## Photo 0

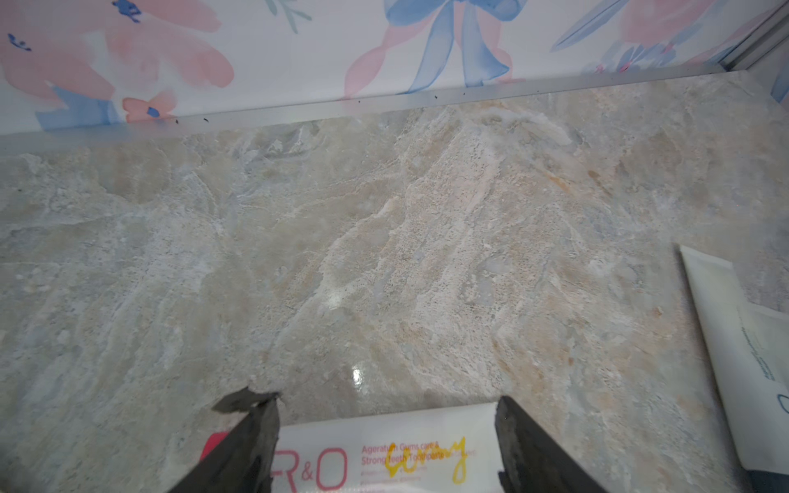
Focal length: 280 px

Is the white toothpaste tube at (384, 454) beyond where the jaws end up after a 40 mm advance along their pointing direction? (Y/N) N
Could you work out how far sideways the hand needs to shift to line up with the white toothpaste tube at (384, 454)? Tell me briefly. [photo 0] Looks like 4 mm to the left.
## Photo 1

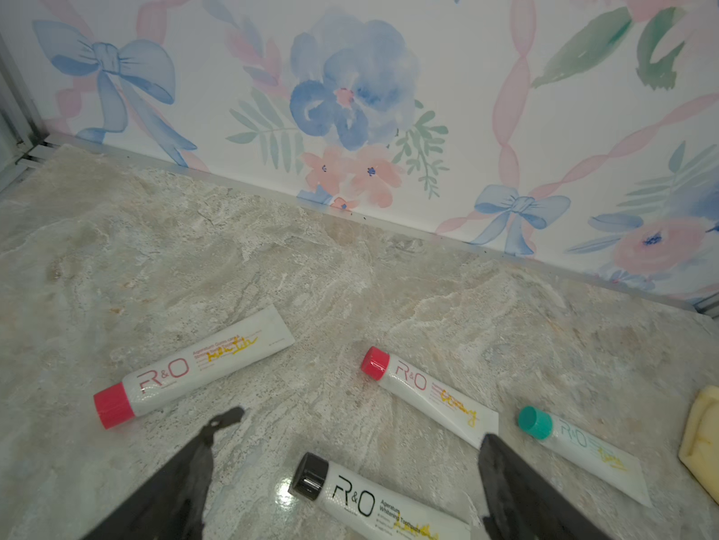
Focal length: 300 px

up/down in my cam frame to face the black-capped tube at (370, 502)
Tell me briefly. Move the hand down.
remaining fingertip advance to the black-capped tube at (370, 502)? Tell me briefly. About 70 mm, forward only.
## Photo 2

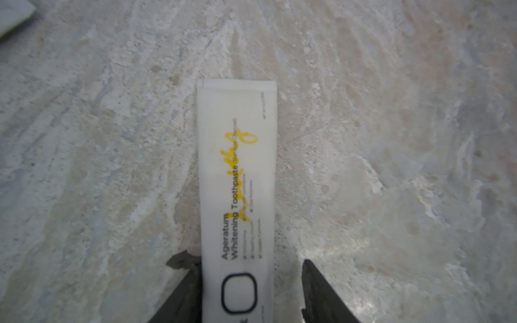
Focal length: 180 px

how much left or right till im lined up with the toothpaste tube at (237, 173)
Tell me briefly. Best guess: 9 mm to the left.
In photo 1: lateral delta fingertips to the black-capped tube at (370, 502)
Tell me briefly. For the black-capped tube at (370, 502): 16 mm to the right.
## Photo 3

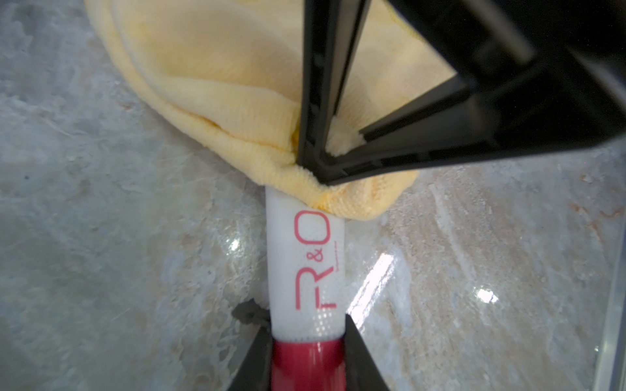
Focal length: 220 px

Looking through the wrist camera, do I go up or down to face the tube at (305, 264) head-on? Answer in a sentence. It has to go up to point at the tube at (305, 264).
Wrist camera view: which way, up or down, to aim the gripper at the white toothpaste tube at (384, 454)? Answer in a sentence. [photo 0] Head down to aim at the white toothpaste tube at (384, 454).
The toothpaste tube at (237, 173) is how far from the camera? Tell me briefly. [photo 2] The toothpaste tube at (237, 173) sits about 87 mm away.
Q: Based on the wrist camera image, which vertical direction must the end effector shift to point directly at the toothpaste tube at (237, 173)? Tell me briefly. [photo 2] That's a move up.
